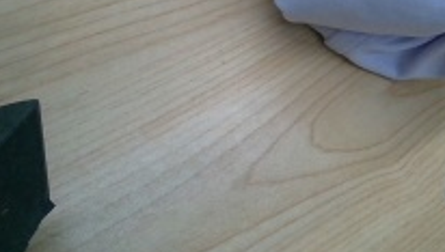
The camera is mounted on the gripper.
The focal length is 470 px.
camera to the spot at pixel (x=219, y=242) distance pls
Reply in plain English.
0.134 meters.
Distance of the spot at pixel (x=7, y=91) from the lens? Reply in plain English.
About 0.135 meters from the camera.
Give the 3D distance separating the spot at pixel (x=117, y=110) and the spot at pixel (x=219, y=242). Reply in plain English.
It's about 0.049 meters.
